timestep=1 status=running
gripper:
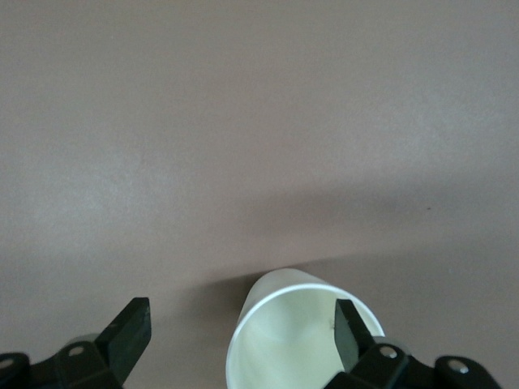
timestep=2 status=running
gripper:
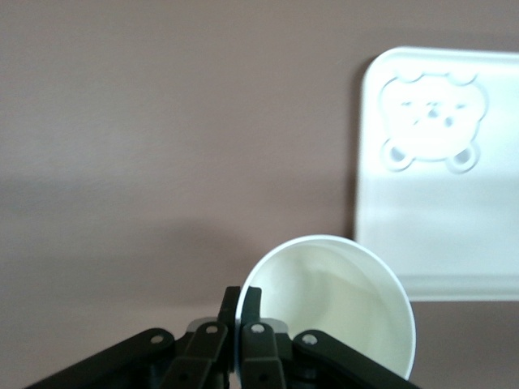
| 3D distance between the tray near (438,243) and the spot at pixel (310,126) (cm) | 15.8 |
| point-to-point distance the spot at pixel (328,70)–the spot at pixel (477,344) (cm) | 29.3 |
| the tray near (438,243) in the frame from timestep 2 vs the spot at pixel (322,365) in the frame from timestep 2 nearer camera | spot at pixel (322,365) in the frame from timestep 2 |
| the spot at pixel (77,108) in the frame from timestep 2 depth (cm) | 25.6 |
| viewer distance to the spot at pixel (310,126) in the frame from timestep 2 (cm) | 27.1 |
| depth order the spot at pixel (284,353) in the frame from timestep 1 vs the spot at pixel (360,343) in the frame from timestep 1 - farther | spot at pixel (284,353) in the frame from timestep 1 |
